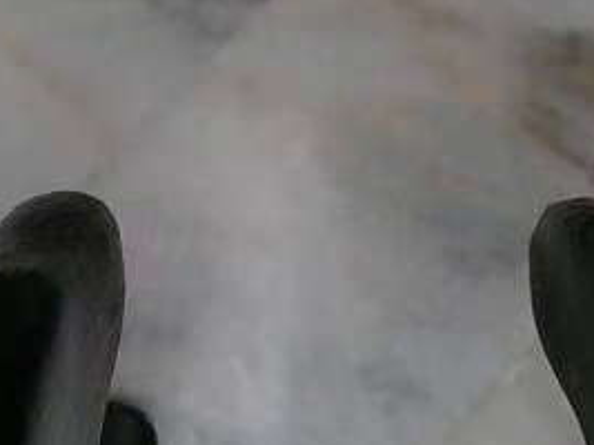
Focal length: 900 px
Operator: Where along the depth axis is the spot at (552, 30), counting from the camera? Give it in centimetres. Tell me briefly.
Robot: The spot at (552, 30) lies at roughly 68.9 cm from the camera.
Operator: How far does the spot at (234, 12) lie from the point of view of this shot? Give it in centimetres. Tell me briefly.
Robot: From where the picture was taken, the spot at (234, 12) is about 66.1 cm away.
Operator: what's the real distance the spot at (552, 30) to the spot at (201, 90)
Give it in centimetres. Tell me briefly.
Robot: As the crow flies, the spot at (552, 30) to the spot at (201, 90) is 26.8 cm.
Operator: In this photo, does the spot at (328, 363) lie less than 51 cm from the point the shot was taken from?
Robot: No
Operator: Estimate depth: the spot at (190, 263). Give it in centimetres. Tell me briefly.
Robot: The depth of the spot at (190, 263) is 65.5 cm.
Operator: Quick one: depth of the spot at (154, 92)? Give it in centimetres. Tell me briefly.
Robot: In camera coordinates, the spot at (154, 92) has a depth of 65.4 cm.
